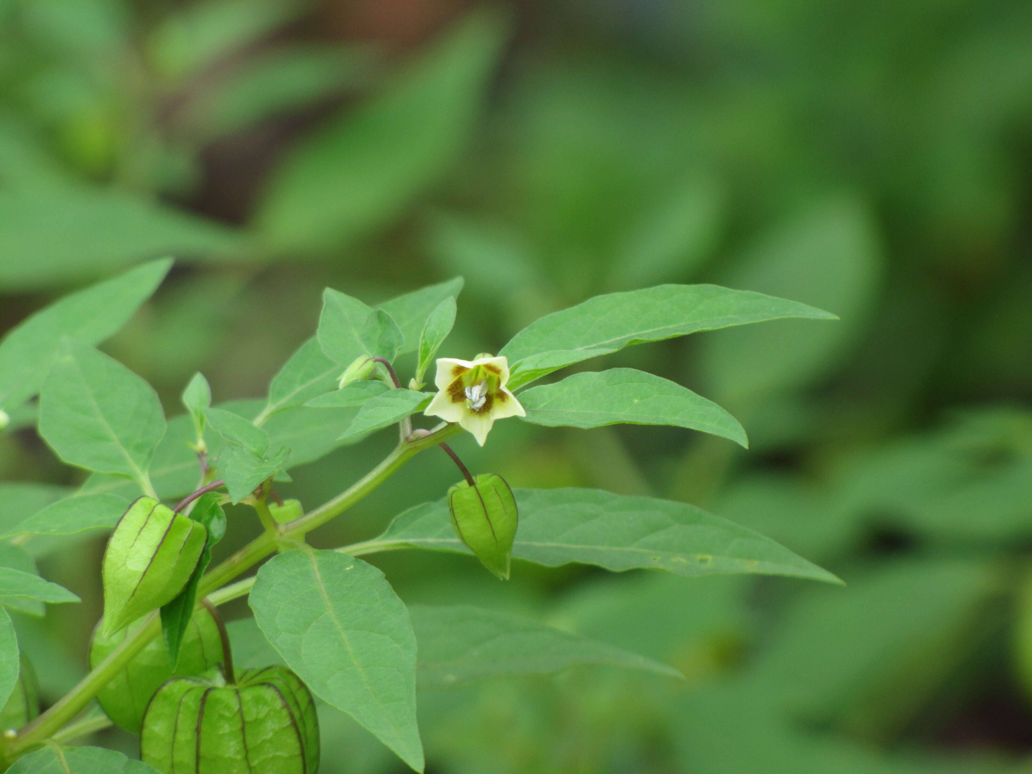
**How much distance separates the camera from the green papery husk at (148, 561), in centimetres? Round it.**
23 cm

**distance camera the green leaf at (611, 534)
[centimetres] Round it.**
26 cm

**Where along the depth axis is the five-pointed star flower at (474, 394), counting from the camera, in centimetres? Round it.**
23 cm

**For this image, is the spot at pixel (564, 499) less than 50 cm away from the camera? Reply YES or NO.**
YES

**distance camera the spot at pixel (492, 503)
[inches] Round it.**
9 in

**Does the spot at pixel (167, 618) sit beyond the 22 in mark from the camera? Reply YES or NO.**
NO

